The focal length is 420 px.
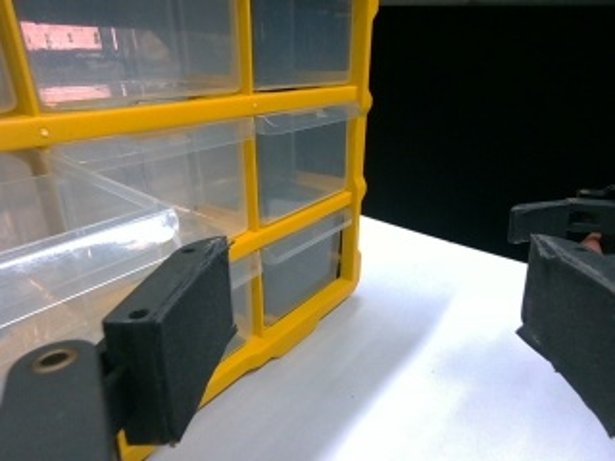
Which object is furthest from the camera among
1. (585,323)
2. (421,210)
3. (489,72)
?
(421,210)

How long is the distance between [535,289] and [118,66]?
20.6 centimetres

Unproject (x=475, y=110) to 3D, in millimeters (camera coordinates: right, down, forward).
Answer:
(465, -332, 1113)

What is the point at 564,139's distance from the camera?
0.980 m

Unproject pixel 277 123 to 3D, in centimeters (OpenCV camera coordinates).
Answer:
(-1.9, -7.1, 28.3)

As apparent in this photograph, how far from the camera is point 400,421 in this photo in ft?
0.979

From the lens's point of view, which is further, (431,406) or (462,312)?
(462,312)

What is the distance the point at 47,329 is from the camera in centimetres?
12.3

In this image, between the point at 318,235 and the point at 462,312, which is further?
the point at 462,312

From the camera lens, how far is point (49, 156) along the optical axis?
187mm

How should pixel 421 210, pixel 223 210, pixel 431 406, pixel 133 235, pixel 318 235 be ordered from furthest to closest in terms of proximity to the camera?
1. pixel 421 210
2. pixel 318 235
3. pixel 431 406
4. pixel 223 210
5. pixel 133 235

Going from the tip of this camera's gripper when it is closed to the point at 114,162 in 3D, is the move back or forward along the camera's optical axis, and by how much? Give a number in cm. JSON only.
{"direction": "forward", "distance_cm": 9.7}

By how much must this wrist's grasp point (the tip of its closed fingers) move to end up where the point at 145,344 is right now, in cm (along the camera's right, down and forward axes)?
(-4.3, 0.9, -5.1)

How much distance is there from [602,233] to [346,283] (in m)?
0.237

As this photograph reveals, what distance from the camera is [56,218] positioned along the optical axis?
0.575 feet

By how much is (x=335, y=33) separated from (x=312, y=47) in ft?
0.100

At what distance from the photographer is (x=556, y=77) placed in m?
0.966

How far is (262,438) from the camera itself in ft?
0.942

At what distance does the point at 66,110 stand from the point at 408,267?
396 millimetres

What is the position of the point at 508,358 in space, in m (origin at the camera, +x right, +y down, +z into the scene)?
(0.179, 0.114, 0.356)

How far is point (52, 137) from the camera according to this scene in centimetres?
18.7

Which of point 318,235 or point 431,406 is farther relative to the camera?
point 318,235

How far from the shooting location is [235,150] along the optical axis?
274mm

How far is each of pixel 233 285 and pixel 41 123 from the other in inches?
5.76

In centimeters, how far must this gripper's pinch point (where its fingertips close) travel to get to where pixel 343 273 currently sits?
32.2

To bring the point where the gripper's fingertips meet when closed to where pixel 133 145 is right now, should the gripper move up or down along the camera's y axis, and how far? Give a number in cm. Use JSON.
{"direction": "up", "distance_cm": 5.0}

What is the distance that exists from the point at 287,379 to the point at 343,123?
0.218 m
